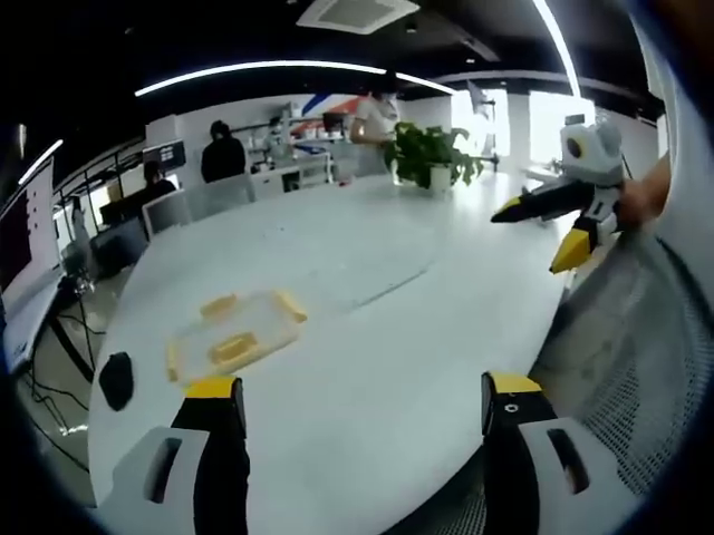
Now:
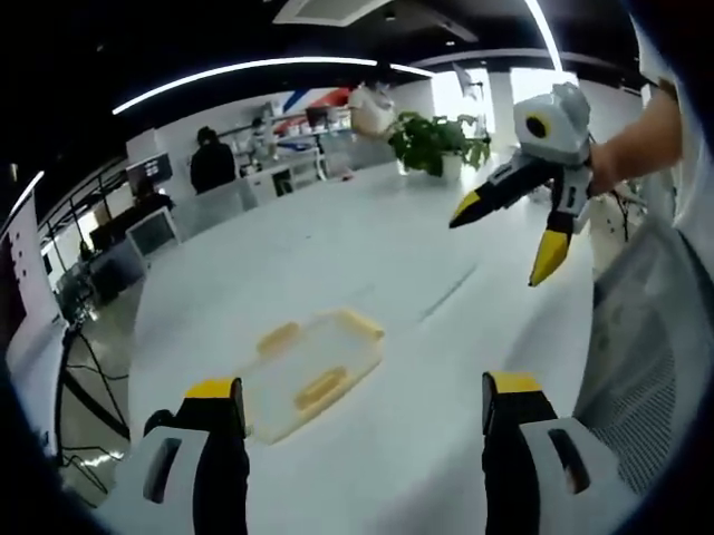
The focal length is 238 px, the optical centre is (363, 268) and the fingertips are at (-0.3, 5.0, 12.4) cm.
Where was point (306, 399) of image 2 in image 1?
[217, 355]
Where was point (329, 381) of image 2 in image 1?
[238, 344]
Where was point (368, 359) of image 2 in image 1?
[284, 335]
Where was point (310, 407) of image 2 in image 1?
[223, 363]
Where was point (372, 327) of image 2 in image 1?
[294, 309]
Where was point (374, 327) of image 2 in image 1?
[296, 309]
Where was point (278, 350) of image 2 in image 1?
[218, 317]
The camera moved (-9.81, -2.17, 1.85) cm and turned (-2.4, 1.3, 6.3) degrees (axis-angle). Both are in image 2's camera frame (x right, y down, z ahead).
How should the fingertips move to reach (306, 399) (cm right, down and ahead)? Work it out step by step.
In image 1: (217, 355)
Lens distortion: too large to triangulate
Depth by eye ≈ 19.0 cm
Right of the camera ≈ -5.2 cm
Down from the camera ≈ 12.0 cm
Offset = (right, down, depth) - fingertips = (-5.2, 12.0, 19.0) - (-0.3, 5.0, 12.4) = (-4.9, 7.0, 6.6) cm
Between the fingers? no
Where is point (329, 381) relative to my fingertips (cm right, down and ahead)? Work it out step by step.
In image 1: (238, 344)
Lens distortion: too large to triangulate
Depth by eye ≈ 20.2 cm
Right of the camera ≈ -3.1 cm
Down from the camera ≈ 10.5 cm
Offset = (right, down, depth) - fingertips = (-3.1, 10.5, 20.2) - (-0.3, 5.0, 12.4) = (-2.8, 5.5, 7.8) cm
Between the fingers? no
